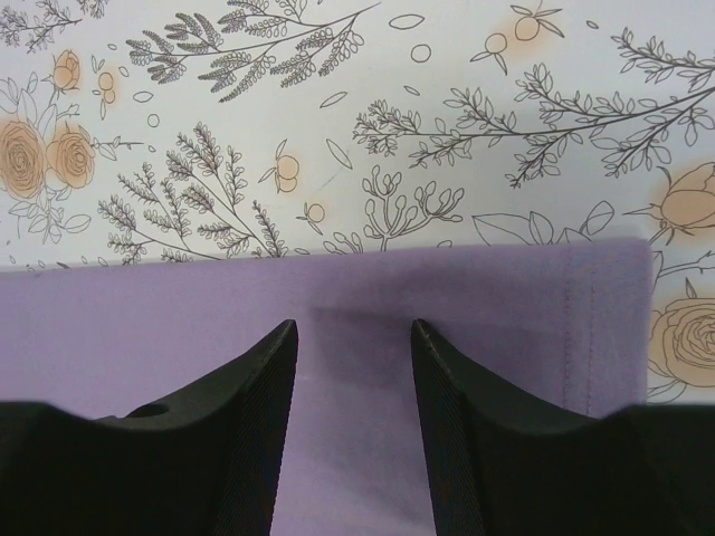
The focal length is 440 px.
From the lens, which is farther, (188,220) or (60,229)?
(60,229)

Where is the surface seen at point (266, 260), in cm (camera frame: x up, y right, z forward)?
(0.5, -3.6, 17.3)

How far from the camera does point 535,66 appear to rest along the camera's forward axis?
12.7 cm

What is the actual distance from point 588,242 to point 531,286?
0.068 feet

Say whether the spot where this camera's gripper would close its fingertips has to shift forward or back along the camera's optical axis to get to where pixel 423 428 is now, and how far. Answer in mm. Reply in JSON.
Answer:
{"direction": "back", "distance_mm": 26}

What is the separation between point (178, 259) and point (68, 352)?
99 mm

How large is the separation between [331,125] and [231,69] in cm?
4.8

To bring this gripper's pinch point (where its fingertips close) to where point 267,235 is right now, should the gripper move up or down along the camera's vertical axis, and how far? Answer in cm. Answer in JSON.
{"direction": "up", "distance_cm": 3.4}

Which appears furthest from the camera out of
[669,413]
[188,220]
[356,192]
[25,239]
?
[25,239]

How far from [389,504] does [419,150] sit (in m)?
0.133

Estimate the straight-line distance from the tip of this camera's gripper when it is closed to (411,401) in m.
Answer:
0.035

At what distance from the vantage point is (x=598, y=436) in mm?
40

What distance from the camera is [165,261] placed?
196 mm

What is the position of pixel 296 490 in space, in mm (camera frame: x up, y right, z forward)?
(-93, -26, 187)

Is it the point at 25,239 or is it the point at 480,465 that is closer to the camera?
the point at 480,465

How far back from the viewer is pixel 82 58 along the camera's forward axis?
19.6 centimetres

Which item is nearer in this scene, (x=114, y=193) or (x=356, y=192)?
(x=356, y=192)

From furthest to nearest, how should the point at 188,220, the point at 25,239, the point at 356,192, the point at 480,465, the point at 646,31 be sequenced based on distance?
the point at 25,239
the point at 188,220
the point at 356,192
the point at 646,31
the point at 480,465

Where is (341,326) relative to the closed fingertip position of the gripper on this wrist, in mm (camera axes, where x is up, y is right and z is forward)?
(-1, -5, 17)

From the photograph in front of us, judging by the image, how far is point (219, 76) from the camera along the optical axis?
16.9 centimetres

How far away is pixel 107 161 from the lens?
0.200 m

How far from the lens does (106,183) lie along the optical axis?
0.203 metres

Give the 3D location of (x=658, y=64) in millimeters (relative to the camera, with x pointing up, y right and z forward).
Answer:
(56, 80, 116)

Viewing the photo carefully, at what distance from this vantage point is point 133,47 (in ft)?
0.603

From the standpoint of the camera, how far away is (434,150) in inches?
5.60

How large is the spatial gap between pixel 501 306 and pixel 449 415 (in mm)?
62

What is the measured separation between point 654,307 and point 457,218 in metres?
0.062
